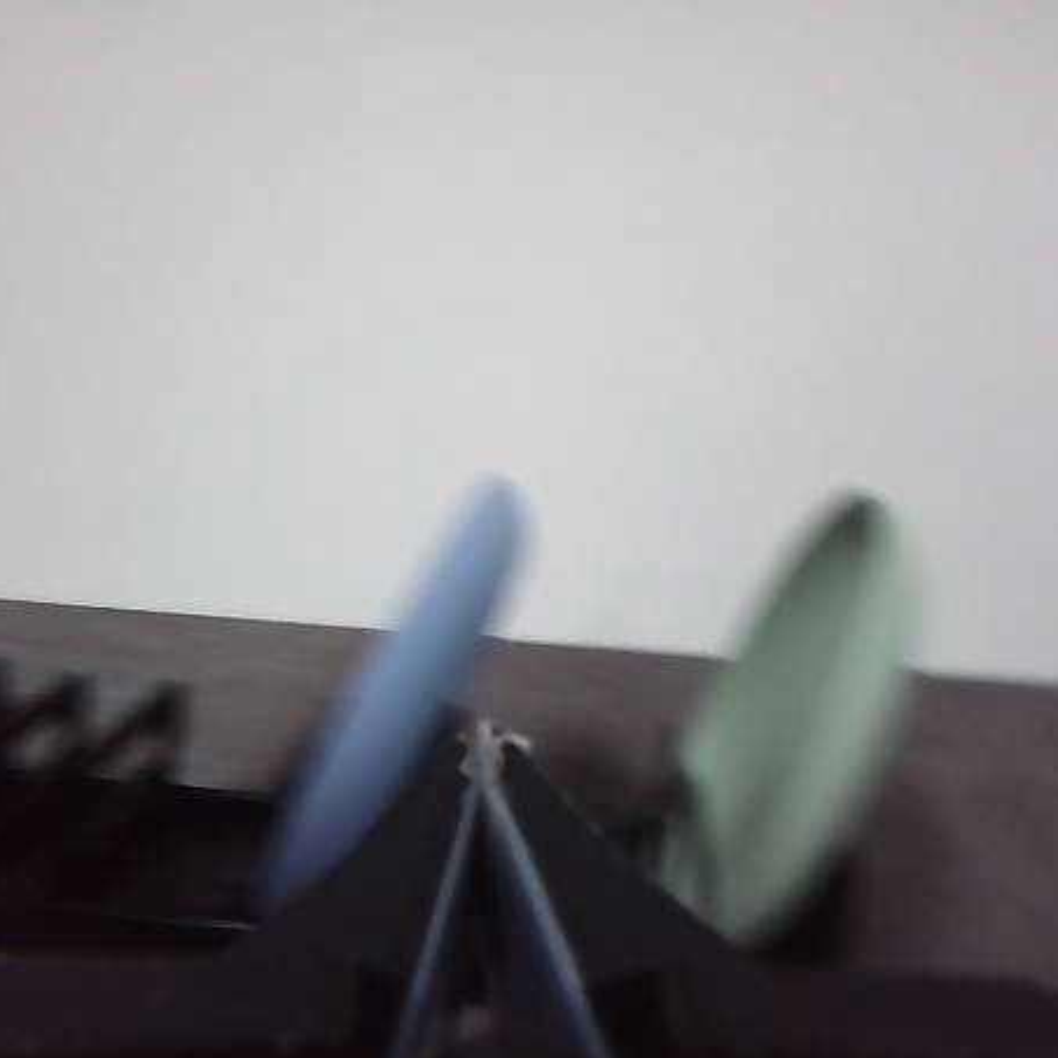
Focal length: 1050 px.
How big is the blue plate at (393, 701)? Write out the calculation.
Physical size ≈ 18.0 cm
Edge pixels: (263, 910), (518, 502)
Size in pixels = √((518 − 263)² + (910 − 502)²) = 481 px
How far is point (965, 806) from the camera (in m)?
0.553
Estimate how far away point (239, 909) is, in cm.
44.0
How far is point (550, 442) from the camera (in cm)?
76.5
